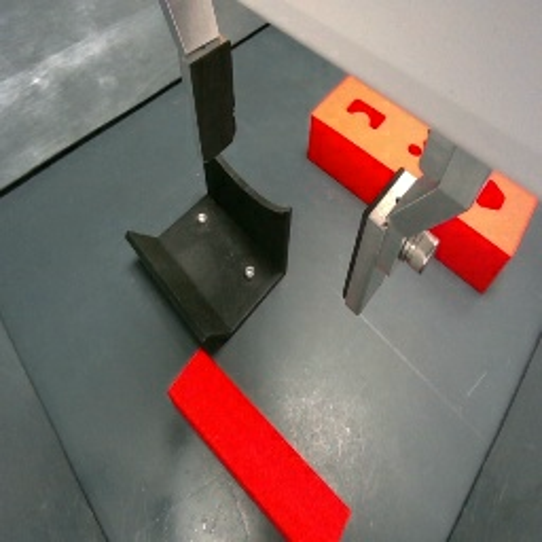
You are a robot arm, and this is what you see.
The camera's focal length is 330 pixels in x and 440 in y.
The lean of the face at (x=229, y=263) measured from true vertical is 89°.
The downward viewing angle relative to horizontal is 55°.
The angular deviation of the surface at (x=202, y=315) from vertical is 40°.
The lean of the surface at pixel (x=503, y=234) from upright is 89°.
